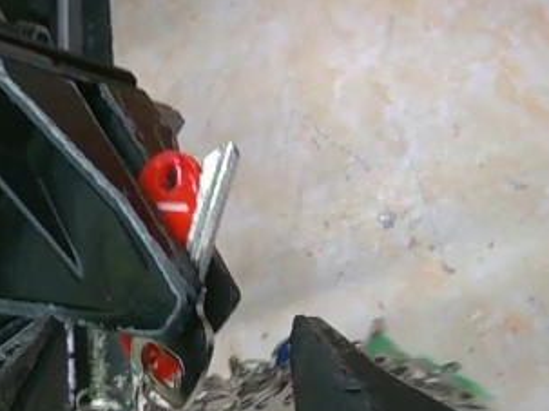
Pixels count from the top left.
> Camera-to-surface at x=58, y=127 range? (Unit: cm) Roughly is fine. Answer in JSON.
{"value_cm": 15}
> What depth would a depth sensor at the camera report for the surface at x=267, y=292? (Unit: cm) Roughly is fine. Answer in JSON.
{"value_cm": 40}
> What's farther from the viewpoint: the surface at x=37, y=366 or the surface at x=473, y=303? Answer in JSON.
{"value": "surface at x=473, y=303"}
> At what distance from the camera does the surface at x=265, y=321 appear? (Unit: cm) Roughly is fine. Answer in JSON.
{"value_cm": 39}
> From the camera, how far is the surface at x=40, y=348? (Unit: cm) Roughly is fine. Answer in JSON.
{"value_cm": 12}
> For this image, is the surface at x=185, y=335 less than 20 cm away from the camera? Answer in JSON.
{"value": true}
